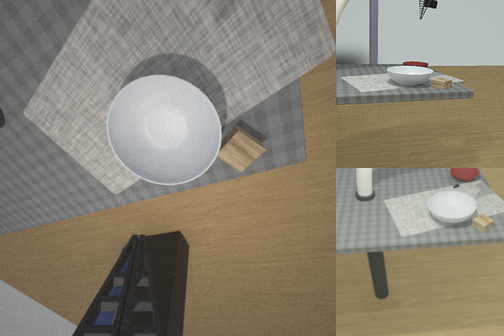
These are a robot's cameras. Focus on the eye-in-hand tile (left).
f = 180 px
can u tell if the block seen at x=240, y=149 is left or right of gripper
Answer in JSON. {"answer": "right"}
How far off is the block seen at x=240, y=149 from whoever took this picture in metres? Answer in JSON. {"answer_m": 0.314}
